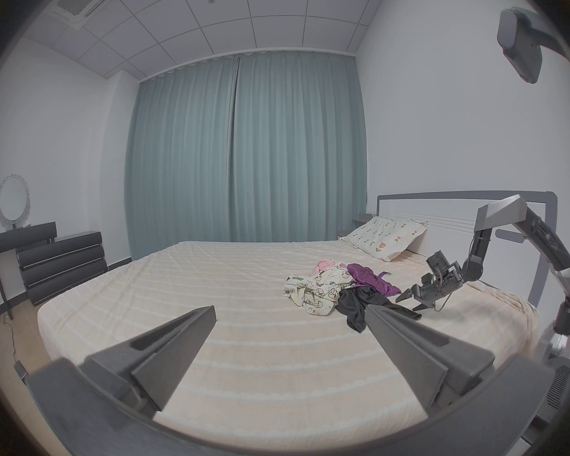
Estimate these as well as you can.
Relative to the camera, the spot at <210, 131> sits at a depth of 172.2 cm.
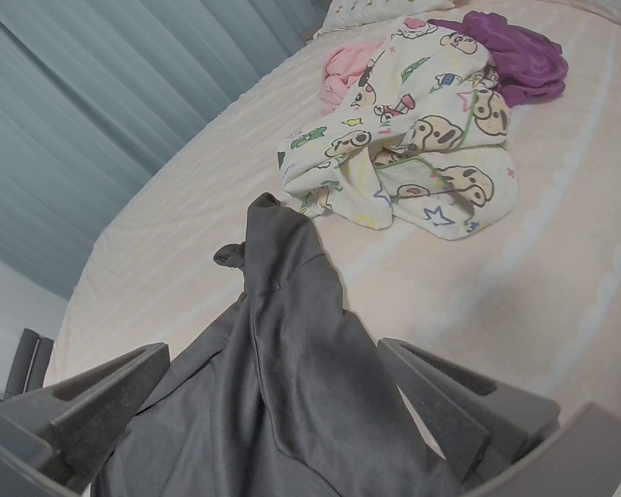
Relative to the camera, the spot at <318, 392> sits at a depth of 15.1 cm.
